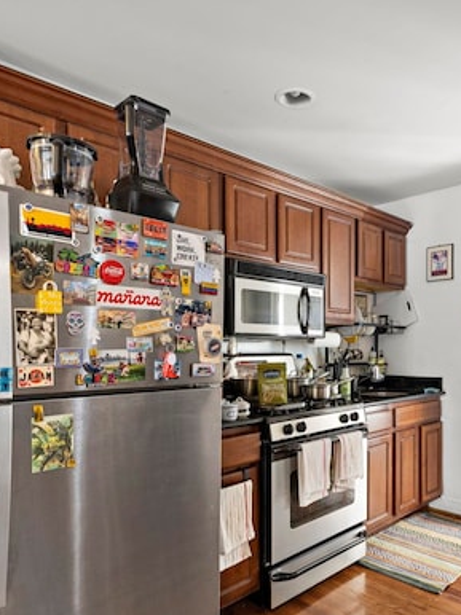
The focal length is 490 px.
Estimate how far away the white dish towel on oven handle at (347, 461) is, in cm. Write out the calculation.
Endpoints: (349, 432), (348, 489)
Physical size ≈ 31.7 cm
Size in the image = √((349 − 348)² + (489 − 432)²) = 57 px
Depth = focal length × physical size ÷ size in the image = 490 × 31.7 ÷ 57 = 272.5 cm
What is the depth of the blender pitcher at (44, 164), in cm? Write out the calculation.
Endpoints: (48, 133), (46, 195)
Physical size ≈ 20.7 cm
Size in the image = √((48 − 46)² + (195 − 133)²) = 62 px
Depth = focal length × physical size ÷ size in the image = 490 × 20.7 ÷ 62 = 163.6 cm
